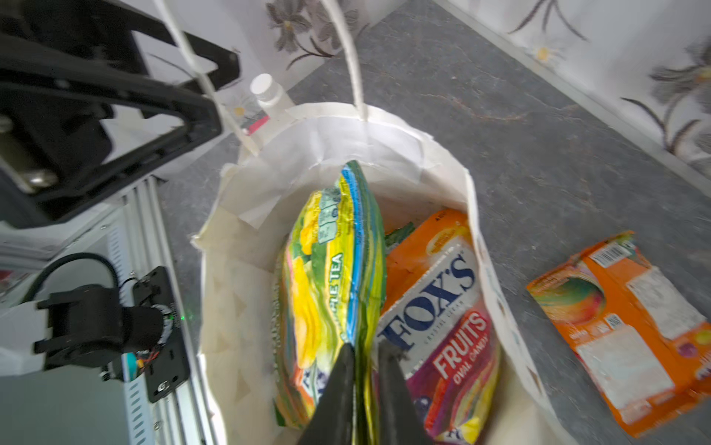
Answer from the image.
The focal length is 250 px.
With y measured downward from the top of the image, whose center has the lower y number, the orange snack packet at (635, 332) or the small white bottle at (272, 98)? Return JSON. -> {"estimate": "the small white bottle"}
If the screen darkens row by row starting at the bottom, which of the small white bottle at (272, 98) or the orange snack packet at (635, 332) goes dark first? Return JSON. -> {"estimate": "the orange snack packet"}
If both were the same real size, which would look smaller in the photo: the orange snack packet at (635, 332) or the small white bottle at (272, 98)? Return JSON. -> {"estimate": "the small white bottle"}
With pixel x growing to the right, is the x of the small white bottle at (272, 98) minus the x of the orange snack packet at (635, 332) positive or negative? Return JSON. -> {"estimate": "negative"}
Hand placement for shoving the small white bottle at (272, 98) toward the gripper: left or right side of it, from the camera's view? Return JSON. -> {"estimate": "left"}
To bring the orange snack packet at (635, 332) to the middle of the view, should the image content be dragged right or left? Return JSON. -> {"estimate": "left"}
